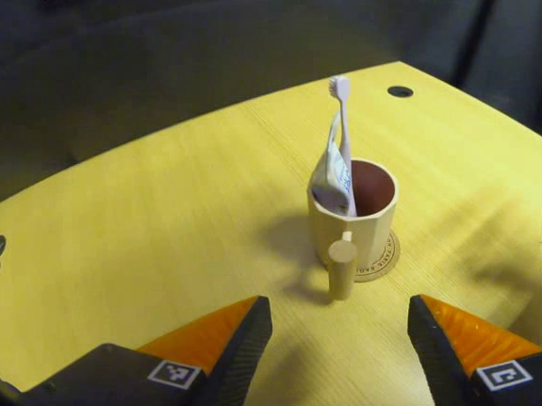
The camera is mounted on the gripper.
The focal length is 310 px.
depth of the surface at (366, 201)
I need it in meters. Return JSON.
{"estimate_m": 0.28}
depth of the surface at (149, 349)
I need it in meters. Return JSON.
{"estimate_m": 0.10}
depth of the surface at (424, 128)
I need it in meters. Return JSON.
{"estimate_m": 0.44}
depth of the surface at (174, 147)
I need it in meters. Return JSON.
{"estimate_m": 0.47}
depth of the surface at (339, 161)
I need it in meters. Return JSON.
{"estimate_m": 0.20}
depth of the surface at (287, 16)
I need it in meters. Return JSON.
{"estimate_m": 0.40}
